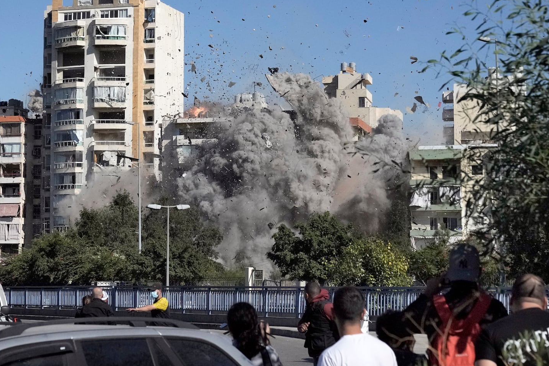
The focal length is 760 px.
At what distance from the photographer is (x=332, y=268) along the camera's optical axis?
3234 centimetres

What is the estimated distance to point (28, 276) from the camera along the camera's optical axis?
160 feet

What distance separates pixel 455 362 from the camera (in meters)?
4.48

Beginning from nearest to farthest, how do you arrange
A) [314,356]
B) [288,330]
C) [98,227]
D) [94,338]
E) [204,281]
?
[94,338] < [314,356] < [288,330] < [204,281] < [98,227]

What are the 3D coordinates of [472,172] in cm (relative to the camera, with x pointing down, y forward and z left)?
(-7, 518, -134)

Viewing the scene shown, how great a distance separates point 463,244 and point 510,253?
2.58 ft

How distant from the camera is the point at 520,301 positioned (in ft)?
14.2

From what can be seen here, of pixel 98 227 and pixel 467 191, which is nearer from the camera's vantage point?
pixel 467 191

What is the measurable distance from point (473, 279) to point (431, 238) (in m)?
61.5

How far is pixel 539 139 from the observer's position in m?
4.51

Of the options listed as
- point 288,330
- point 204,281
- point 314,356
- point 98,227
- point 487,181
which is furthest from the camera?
point 98,227

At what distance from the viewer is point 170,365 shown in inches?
166

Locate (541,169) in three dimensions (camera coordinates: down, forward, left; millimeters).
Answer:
(-77, 4480, -1561)

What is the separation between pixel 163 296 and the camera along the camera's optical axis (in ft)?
95.3

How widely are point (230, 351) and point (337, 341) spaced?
70 cm

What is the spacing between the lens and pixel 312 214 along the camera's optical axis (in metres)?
50.7

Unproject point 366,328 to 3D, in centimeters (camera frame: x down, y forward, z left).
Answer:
(242, 1266, -153)

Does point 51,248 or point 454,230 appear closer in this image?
point 454,230

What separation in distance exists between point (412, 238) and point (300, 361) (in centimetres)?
5676

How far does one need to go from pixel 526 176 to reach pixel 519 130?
291 millimetres

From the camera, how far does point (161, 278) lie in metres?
41.6

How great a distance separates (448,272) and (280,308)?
65.7ft

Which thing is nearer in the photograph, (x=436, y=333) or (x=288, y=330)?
(x=436, y=333)
